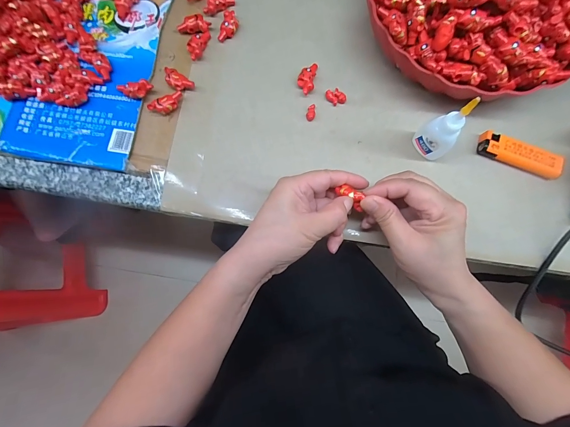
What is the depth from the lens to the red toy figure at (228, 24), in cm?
32.3
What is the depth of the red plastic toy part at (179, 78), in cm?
31.1
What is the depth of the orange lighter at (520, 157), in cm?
28.2
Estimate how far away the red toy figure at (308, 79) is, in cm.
30.7
